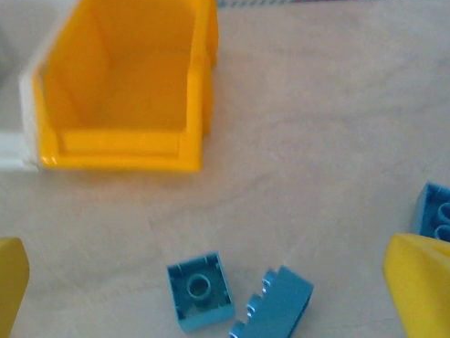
> Compute the distance along the gripper's forward axis from the finger tips to the yellow-orange bin seen at (130, 78).
A. 27.6 centimeters B. 58.0 centimeters C. 40.0 centimeters D. 19.1 centimeters
A
> Is the gripper more to the left than the yellow-orange bin seen at (130, 78) is?
A. Yes B. No
B
